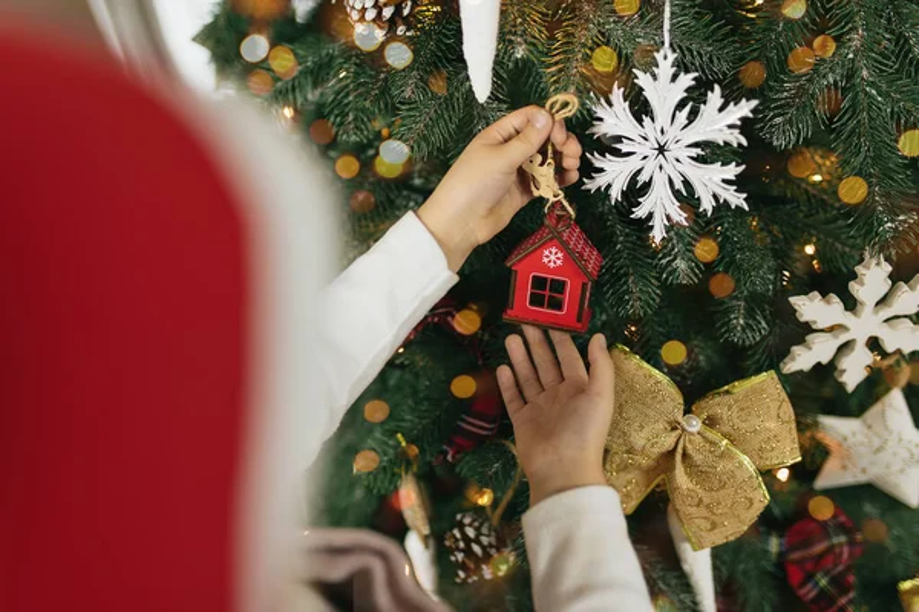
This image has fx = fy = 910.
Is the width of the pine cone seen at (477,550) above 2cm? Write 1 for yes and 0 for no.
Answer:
1
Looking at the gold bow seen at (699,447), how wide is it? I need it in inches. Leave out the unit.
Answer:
5.6
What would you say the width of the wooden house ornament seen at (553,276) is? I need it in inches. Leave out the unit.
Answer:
2.4
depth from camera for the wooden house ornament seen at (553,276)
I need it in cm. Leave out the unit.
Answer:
63.4
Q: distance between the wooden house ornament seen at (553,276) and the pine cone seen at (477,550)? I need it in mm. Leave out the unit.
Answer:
276
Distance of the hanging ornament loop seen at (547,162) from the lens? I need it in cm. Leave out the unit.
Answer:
62.4
